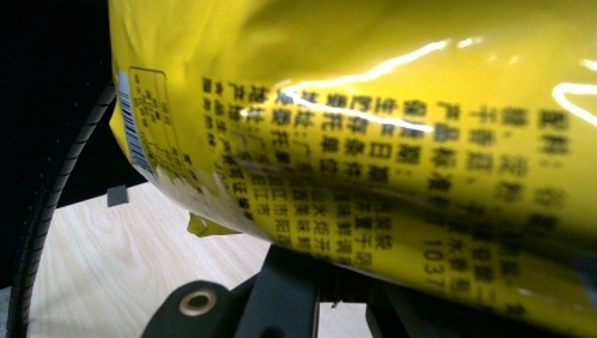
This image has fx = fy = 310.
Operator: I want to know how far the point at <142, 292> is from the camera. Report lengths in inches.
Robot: I'd estimate 9.2 inches.
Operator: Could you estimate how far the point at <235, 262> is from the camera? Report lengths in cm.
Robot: Approximately 26.0 centimeters.
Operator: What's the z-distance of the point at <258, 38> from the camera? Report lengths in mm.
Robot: The point at <258, 38> sits about 51 millimeters away.
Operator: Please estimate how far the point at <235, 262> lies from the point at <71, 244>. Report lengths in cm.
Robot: About 16.5 centimeters apart.
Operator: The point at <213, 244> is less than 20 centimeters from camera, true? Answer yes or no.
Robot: No.
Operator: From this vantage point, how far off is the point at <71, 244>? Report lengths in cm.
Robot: Looks like 28.8 centimeters.
